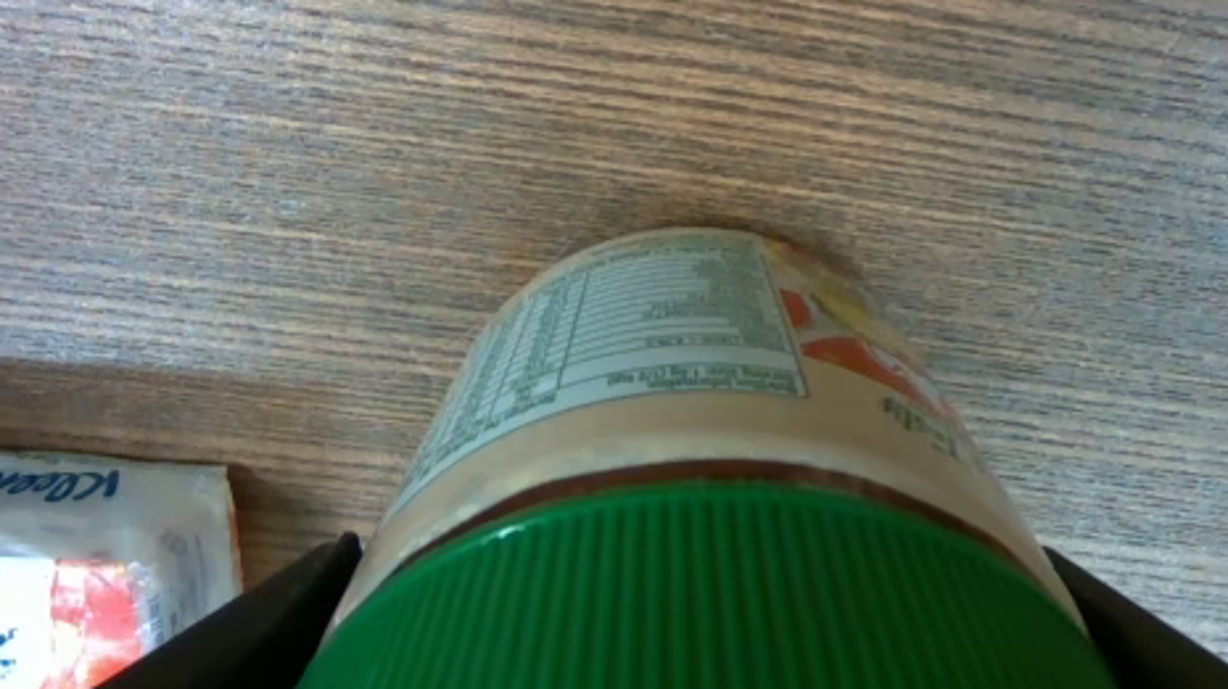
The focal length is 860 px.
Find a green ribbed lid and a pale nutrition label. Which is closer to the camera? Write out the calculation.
Green ribbed lid: at (727, 616), depth: about 5.2 cm
Pale nutrition label: at (650, 323), depth: about 8.4 cm
Compare the depths: 5.2 < 8.4
Answer: green ribbed lid
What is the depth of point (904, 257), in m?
0.117
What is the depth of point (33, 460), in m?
0.120
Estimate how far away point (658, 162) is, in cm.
11.2
